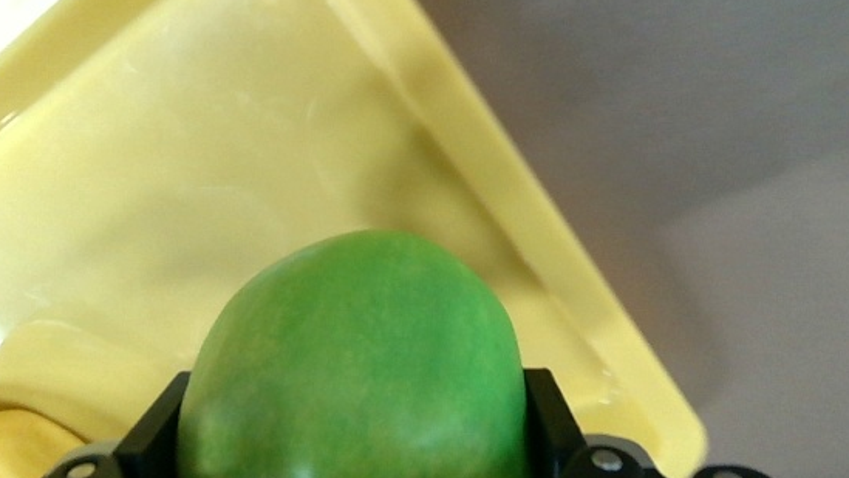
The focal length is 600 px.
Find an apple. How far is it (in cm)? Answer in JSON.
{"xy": [358, 390], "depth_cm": 11.3}
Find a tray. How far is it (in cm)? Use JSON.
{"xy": [555, 257], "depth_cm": 15.7}
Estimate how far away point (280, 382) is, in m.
0.115
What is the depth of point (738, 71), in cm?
16.3
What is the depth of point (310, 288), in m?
0.131
